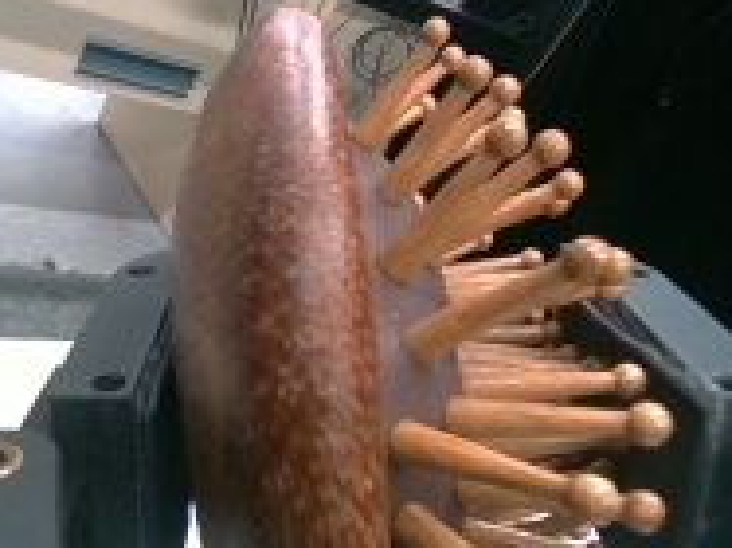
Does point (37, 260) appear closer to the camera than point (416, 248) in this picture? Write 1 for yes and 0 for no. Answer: 0
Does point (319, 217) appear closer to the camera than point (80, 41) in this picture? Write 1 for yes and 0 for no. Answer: 1
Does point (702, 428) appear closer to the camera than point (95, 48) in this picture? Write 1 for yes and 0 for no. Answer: 1
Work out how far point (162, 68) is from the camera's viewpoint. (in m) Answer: approx. 1.40 metres
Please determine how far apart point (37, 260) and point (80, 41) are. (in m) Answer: approx. 0.39 metres
